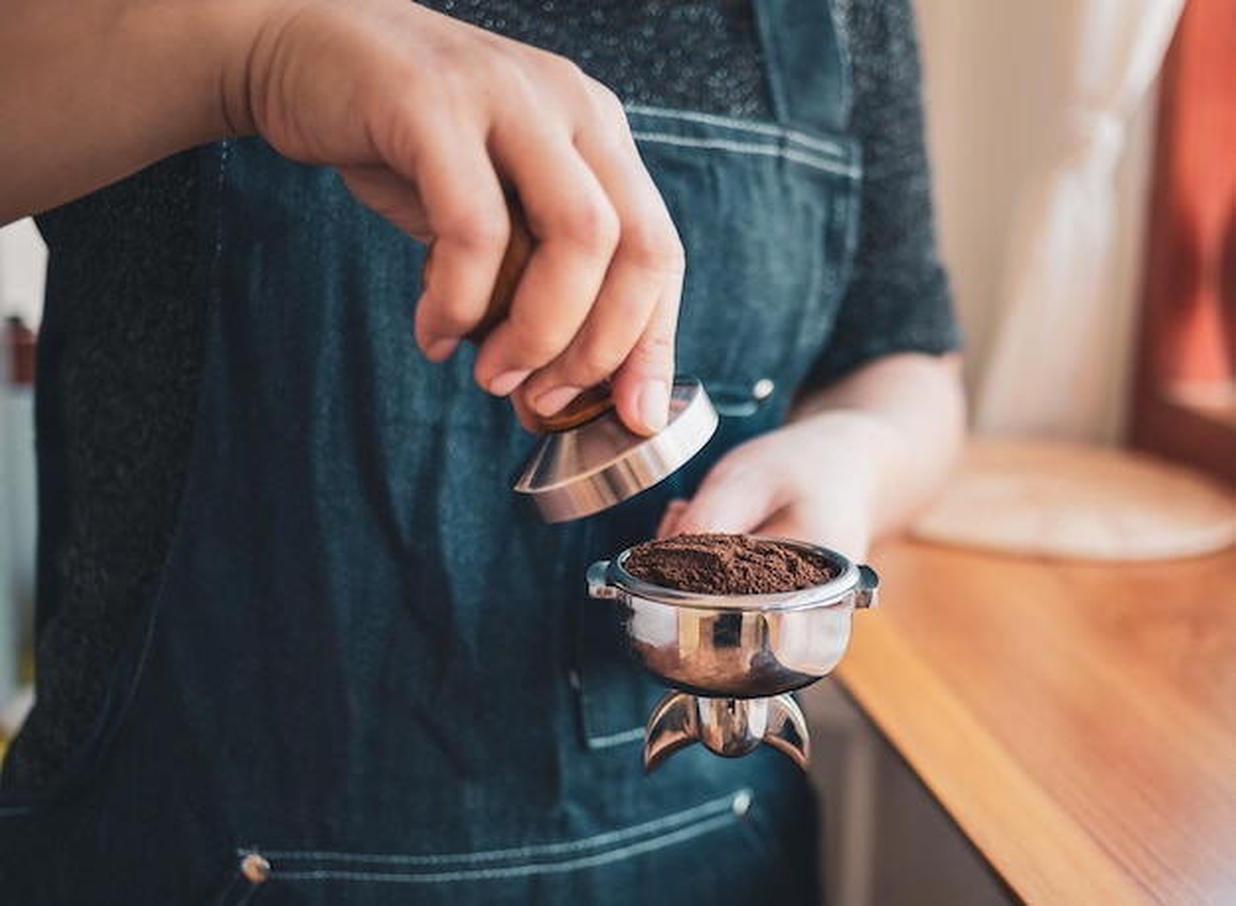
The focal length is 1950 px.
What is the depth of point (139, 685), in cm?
64.0
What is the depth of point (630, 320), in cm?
50.2
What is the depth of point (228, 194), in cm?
61.4
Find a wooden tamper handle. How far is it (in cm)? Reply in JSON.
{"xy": [504, 304], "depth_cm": 49.7}
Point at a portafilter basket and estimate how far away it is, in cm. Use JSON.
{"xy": [735, 654], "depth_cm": 52.0}
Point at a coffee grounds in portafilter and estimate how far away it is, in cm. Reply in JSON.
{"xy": [727, 565], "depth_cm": 53.4}
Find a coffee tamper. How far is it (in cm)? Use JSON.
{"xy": [593, 425], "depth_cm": 53.7}
